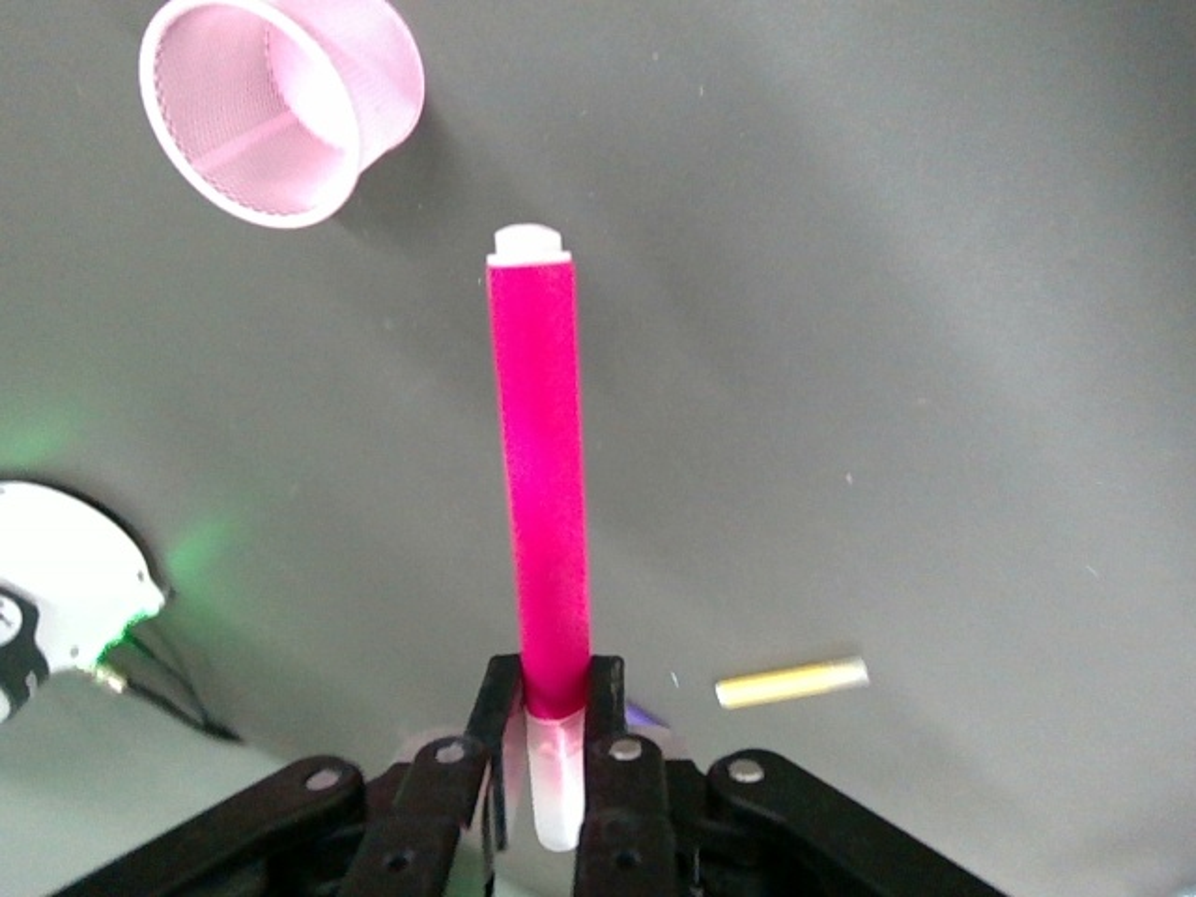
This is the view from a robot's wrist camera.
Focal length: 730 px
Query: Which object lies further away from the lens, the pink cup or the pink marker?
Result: The pink cup.
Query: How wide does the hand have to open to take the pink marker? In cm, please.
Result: About 1.3 cm.
